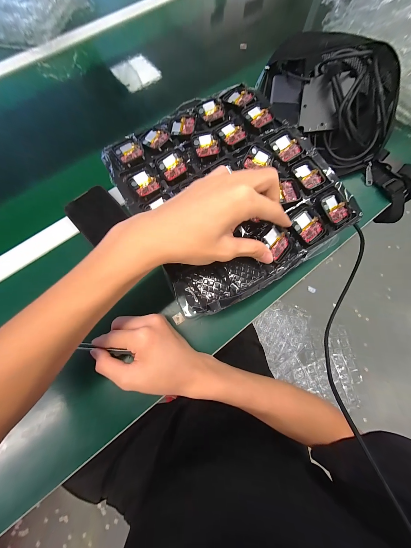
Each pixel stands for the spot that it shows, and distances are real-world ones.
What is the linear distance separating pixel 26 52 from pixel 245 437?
1009 millimetres

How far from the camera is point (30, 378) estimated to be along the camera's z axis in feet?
0.507

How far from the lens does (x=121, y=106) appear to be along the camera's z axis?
73.04 inches

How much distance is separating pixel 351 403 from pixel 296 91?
1.188 meters

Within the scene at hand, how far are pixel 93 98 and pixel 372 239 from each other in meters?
2.266

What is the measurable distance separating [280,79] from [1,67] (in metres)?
0.632

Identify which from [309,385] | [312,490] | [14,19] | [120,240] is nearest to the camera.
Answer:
[120,240]

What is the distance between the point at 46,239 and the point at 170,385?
12.27 inches

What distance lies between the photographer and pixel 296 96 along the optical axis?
1.137 ft

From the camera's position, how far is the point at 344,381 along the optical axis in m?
0.907

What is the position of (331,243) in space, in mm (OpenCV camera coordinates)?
(200, -49, 302)

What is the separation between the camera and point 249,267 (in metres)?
0.237

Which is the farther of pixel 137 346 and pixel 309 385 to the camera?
pixel 309 385

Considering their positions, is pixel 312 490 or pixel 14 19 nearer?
pixel 312 490

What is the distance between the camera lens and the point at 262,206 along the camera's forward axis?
0.173 meters

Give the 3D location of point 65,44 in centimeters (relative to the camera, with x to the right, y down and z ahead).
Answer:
(-33.1, -54.1, 44.9)

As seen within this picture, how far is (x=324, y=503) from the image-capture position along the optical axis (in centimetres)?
31.7

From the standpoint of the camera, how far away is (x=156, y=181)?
26.1 centimetres

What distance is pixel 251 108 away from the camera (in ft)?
0.936

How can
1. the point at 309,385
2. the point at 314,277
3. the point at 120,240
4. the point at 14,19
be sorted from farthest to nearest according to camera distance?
the point at 314,277, the point at 309,385, the point at 14,19, the point at 120,240

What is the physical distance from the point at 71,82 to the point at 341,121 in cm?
155.0

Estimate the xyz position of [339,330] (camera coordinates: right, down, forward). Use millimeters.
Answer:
(689, 291, 980)
